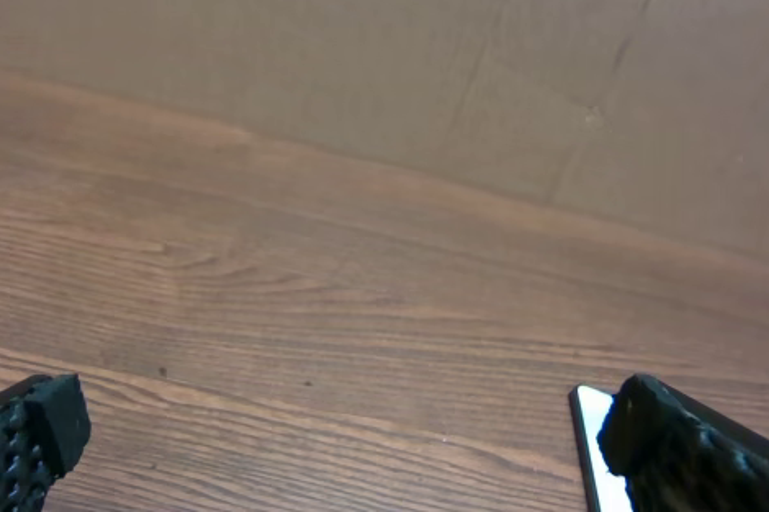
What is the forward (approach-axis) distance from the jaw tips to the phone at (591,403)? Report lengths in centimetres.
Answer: Around 19.0 cm
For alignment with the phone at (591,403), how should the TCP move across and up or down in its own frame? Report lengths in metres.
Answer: Right: 0.177 m / down: 0.192 m
